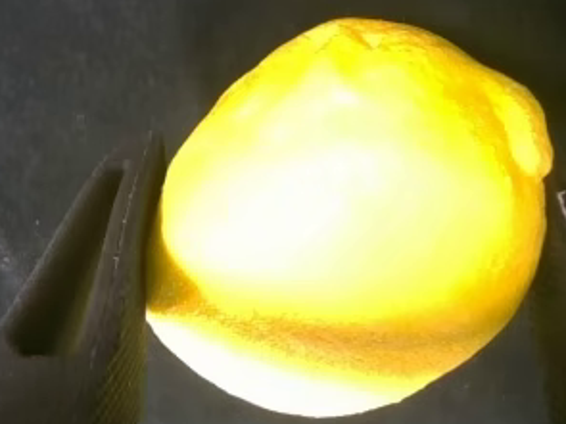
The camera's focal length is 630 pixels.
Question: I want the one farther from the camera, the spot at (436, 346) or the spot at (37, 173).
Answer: spot at (37, 173)

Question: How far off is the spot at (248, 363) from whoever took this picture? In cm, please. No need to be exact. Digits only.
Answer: 11

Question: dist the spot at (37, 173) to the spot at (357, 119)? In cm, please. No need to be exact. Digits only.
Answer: 9

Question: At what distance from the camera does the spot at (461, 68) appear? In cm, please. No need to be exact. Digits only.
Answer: 10

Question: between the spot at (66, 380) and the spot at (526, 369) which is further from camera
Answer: spot at (526, 369)

